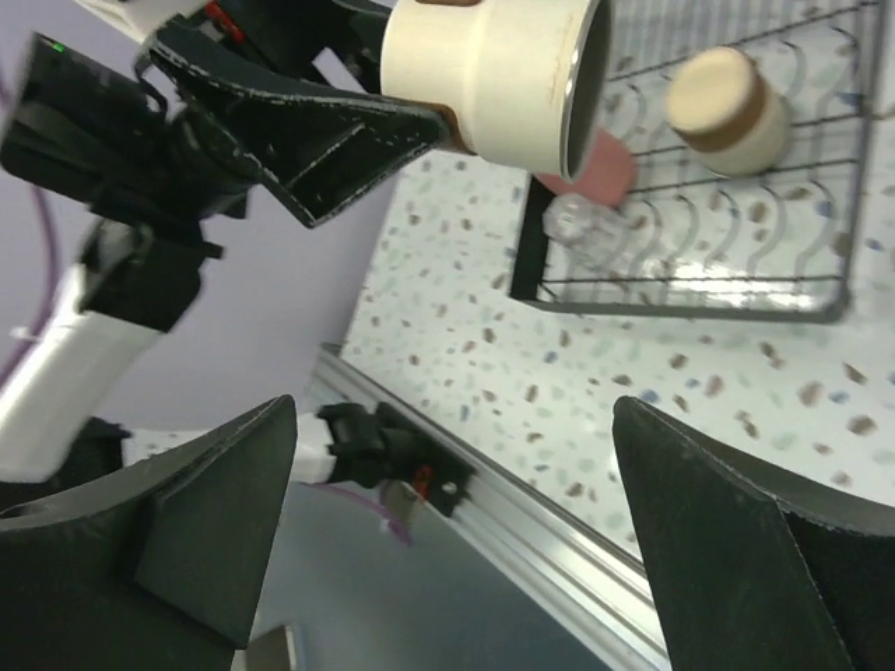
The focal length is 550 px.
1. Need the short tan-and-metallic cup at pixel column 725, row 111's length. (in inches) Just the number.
4
